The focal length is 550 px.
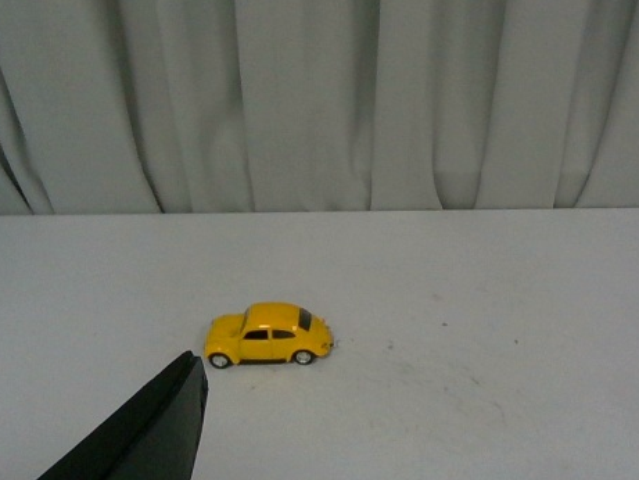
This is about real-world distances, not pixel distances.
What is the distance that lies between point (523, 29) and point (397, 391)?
0.373m

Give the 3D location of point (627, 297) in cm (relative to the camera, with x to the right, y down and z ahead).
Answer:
(31.0, 5.8, 53.4)

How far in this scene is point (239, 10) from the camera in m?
0.535

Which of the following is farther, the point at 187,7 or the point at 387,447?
the point at 187,7

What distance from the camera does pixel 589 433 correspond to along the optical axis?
390mm

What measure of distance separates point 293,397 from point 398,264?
0.225 m

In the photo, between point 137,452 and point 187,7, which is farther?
point 187,7

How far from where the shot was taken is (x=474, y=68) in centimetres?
58.1

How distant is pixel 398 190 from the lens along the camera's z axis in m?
0.639

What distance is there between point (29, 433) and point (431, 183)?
455 millimetres

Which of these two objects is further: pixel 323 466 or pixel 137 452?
pixel 323 466

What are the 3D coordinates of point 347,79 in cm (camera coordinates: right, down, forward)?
(3.0, -17.0, 58.1)

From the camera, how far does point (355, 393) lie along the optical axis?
436 mm

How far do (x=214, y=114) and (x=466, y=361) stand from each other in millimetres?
374

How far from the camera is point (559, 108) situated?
1.887 ft

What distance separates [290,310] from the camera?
1.486 ft

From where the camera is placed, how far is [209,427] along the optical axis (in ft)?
1.365

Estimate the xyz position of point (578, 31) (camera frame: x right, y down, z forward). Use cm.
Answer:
(26.0, -20.9, 53.0)

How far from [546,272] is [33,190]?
59.7cm

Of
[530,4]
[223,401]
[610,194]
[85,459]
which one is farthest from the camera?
[610,194]

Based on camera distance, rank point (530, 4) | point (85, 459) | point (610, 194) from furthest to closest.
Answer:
point (610, 194) > point (530, 4) > point (85, 459)

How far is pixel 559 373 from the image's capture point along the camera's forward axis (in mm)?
442

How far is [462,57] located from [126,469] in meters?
0.571
